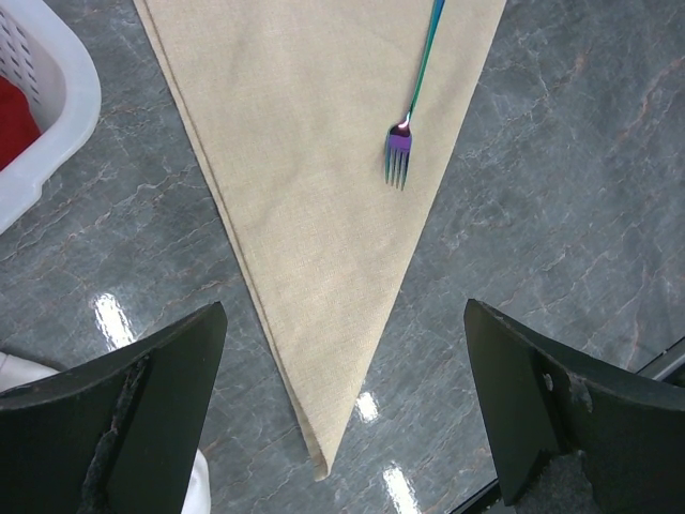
The camera depth at the surface at <250, 391> is 12.9 inches.
The surface at <112, 38> and the surface at <322, 244> sit about 8.1 inches from each other.
The estimated depth of the surface at <350, 493> from the camera is 14.4 inches.
The range from the camera to the surface at <322, 244> is 13.5 inches.
The camera is separated from the surface at <100, 457> by 3.0 inches.
The surface at <112, 38> appears at a camera distance of 11.1 inches.
Checking the surface at <176, 495> against the surface at <286, 189>, the farther from the camera turns out to be the surface at <286, 189>.
The direct distance between the surface at <250, 391> and the surface at <286, 189> works out to 6.3 inches.
